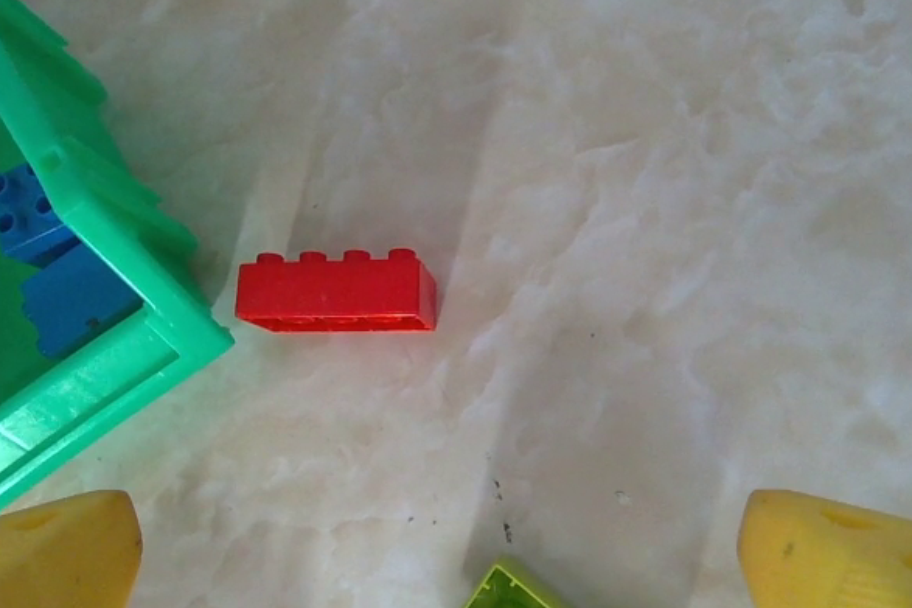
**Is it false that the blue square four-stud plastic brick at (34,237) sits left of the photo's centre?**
no

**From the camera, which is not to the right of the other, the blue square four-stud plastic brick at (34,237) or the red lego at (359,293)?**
the blue square four-stud plastic brick

